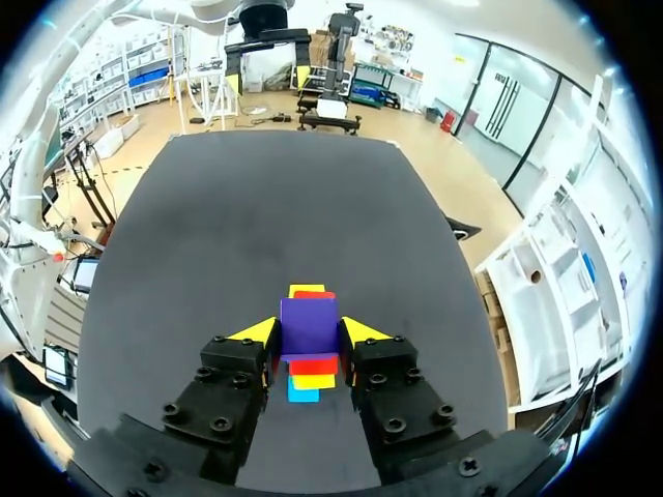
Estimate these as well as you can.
> Check whether the distance from the camera to the surface at (x=452, y=341) exceeds 20 centimeters. Write 1 for yes and 0 for no.
1
> dist the surface at (x=359, y=60) to the surface at (x=378, y=246)?
402.0 centimeters
> Compute the depth of the surface at (x=400, y=368) in camera coordinates.
7.0 centimeters
> The surface at (x=464, y=85) and the surface at (x=378, y=246): which one is nearer to the camera?
the surface at (x=378, y=246)
> How far back from the lens is the surface at (x=359, y=60)?
276.7 centimeters
> Okay, how far behind the surface at (x=207, y=168) does the surface at (x=392, y=89) sit?
281.6 centimeters
